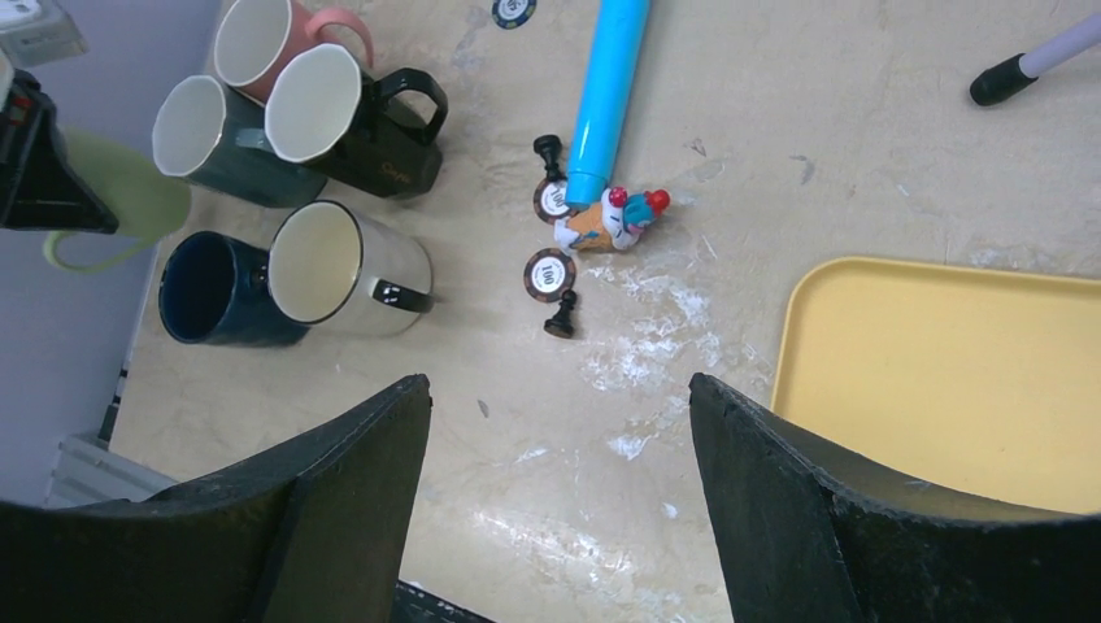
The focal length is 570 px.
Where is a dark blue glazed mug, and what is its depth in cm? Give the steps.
Location: (216, 323)
Opposite edges: (231, 344), (236, 240)
Apparent span = √((236 − 231)² + (344 − 240)²) = 104 px
True span ≈ 8.0 cm
Depth = focal length × true span / apparent span = 570 × 8.0 / 104 = 43.8 cm
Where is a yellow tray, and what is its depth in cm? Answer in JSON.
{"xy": [938, 370], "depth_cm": 30.5}
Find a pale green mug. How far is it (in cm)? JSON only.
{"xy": [143, 195], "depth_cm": 47.7}
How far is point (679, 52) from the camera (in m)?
0.394
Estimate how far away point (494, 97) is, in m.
0.451
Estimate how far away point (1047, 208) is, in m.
0.297
